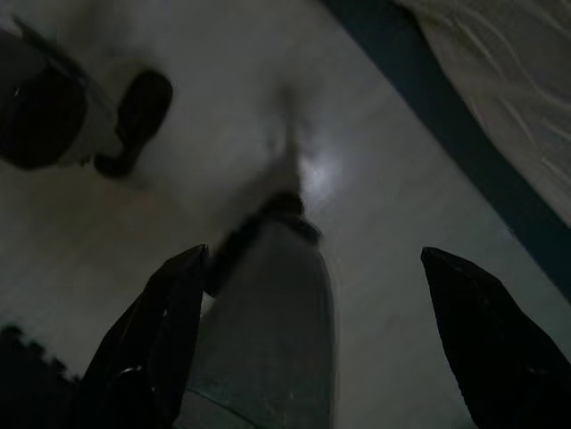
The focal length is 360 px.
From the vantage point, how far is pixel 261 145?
0.62 meters

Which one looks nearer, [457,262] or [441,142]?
[457,262]

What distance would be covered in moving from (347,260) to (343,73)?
321 millimetres

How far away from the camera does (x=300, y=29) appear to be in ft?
1.89

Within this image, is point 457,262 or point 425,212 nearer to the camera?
point 457,262

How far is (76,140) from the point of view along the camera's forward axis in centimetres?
31.0

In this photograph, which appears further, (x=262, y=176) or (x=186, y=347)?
(x=262, y=176)

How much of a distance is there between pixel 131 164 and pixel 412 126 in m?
0.48

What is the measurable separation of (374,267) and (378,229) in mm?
74

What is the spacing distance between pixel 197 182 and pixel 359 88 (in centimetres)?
31.6

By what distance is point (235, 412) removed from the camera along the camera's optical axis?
11.5cm

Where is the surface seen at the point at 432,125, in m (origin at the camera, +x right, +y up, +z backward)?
(0.236, 0.136, -0.582)

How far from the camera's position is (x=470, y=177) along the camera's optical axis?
614 mm

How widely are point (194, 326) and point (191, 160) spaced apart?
0.56 metres

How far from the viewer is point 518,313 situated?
79mm

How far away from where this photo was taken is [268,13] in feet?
1.88

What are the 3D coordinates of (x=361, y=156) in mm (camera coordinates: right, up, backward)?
(130, 91, -619)

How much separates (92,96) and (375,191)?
1.503 feet

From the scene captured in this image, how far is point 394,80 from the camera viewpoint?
22.08 inches

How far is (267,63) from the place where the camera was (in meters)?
0.59

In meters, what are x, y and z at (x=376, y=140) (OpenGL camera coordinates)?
(0.154, 0.118, -0.613)
